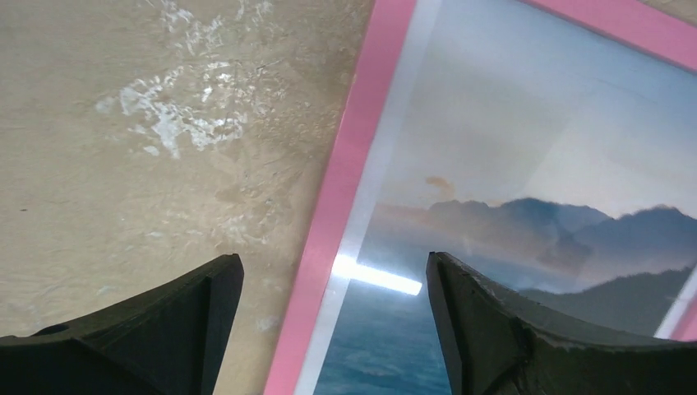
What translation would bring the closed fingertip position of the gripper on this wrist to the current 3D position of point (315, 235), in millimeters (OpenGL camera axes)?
(-18, 2, -86)

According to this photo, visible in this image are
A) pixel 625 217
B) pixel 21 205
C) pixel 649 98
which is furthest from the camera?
pixel 625 217

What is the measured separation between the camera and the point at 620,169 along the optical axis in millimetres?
250

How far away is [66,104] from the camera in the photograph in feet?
0.628

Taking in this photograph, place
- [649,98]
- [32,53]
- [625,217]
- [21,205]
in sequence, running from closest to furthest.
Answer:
[32,53], [21,205], [649,98], [625,217]

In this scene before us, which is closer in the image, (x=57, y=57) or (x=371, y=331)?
(x=57, y=57)

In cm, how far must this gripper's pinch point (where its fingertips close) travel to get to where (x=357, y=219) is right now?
8.8

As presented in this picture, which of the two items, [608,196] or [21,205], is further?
[608,196]

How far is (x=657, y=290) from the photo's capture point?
0.289 meters

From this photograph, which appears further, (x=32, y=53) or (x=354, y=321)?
(x=354, y=321)

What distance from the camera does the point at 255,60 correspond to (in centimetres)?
19.7

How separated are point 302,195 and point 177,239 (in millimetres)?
84

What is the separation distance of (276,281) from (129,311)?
160 millimetres

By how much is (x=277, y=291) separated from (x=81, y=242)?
4.88 inches

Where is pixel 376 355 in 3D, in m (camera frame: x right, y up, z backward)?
(0.017, -0.118, -0.268)

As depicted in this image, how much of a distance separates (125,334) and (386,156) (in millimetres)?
175

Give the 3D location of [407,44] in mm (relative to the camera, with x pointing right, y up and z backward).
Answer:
(31, 91, -205)

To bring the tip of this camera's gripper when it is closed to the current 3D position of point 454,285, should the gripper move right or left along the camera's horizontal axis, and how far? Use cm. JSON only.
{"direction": "right", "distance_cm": 4.2}

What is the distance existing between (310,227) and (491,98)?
14.2 centimetres

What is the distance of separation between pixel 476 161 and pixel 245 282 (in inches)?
6.86

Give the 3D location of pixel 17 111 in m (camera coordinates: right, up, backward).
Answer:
(-0.182, 0.048, -0.190)

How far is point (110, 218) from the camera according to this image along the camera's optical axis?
0.213 metres

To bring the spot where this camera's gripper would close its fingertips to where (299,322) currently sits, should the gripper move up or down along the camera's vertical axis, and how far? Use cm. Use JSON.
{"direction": "down", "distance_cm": 6.2}

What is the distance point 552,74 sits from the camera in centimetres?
22.2

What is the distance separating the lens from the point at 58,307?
22.6 cm

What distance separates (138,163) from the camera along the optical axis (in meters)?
0.206

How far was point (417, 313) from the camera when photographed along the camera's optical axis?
0.863ft
